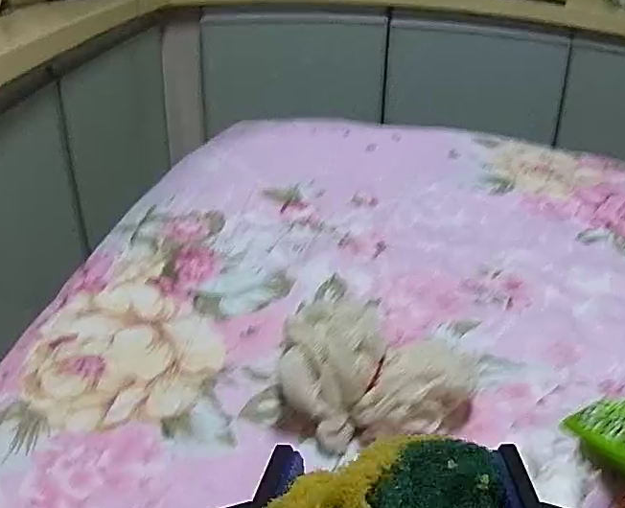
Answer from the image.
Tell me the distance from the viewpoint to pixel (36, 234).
691 mm
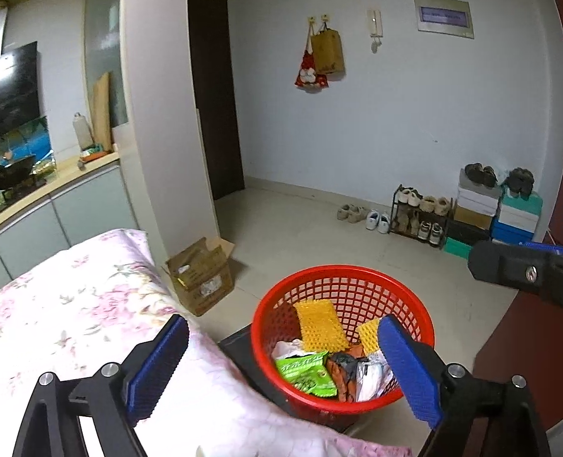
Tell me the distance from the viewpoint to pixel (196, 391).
174 mm
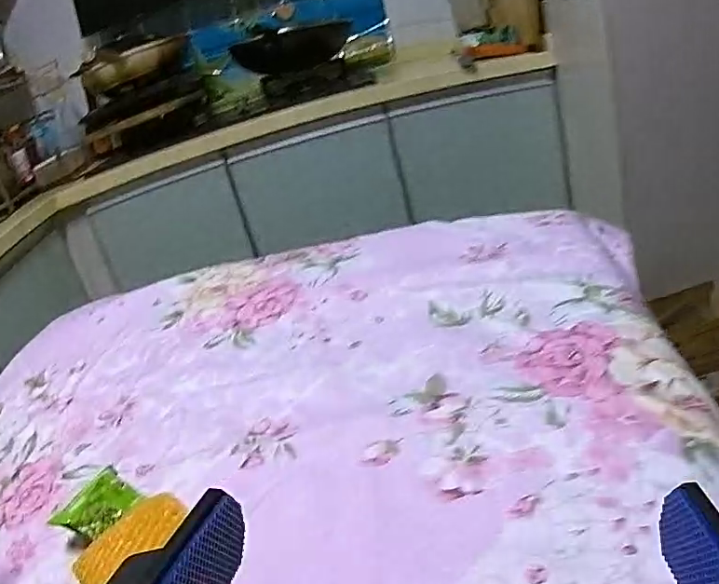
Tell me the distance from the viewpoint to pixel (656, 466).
242 mm
